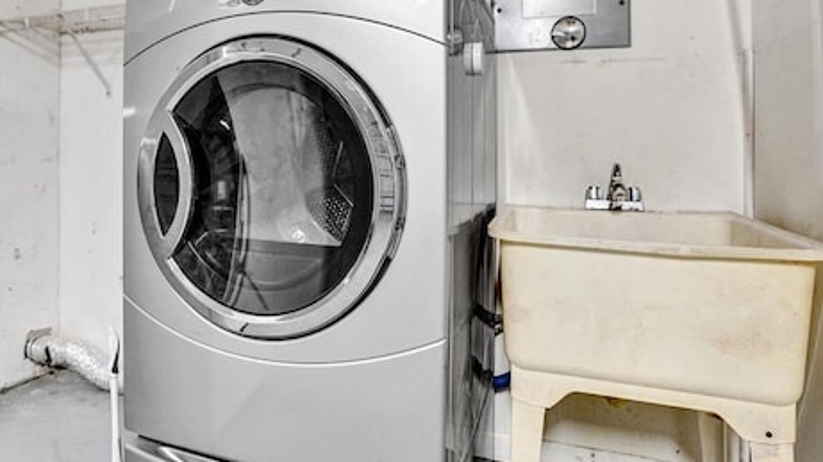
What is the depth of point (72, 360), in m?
2.19
